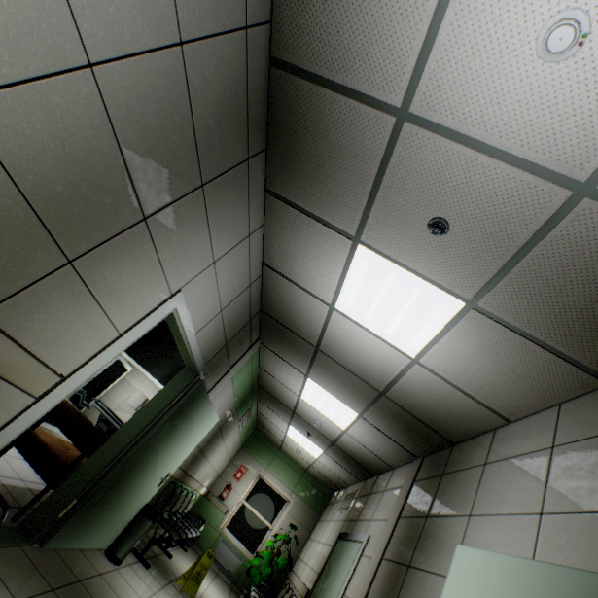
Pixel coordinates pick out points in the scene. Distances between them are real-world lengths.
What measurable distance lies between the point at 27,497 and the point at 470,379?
196 inches

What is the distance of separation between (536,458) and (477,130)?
7.69 ft

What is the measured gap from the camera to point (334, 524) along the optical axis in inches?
270

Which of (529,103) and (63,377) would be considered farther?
(63,377)

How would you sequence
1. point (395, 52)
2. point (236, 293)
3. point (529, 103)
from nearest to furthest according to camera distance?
point (529, 103) < point (395, 52) < point (236, 293)

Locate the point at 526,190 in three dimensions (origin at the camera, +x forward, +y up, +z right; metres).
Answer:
(1.69, 0.59, 1.23)

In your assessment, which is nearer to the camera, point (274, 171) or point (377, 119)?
point (377, 119)

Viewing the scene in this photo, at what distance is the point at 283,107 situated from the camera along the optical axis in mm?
2226

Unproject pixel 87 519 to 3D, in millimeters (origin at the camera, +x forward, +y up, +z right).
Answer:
(3283, -2336, -2244)

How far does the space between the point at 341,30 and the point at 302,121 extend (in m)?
0.57

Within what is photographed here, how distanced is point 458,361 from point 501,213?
4.78ft

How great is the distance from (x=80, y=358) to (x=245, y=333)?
8.25 feet

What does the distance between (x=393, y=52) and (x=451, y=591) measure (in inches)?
124

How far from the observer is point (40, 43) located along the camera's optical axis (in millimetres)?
1129

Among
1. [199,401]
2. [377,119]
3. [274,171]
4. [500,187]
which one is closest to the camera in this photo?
[500,187]

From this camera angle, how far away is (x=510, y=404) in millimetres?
2762

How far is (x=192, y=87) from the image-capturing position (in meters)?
1.73

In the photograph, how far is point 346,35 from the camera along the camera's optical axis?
172cm

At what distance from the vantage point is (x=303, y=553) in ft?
26.0

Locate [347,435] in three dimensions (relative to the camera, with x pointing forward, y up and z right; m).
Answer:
(5.61, -2.45, 0.87)

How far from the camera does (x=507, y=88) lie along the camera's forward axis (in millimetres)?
1477

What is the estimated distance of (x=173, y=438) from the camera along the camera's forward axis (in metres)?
4.03
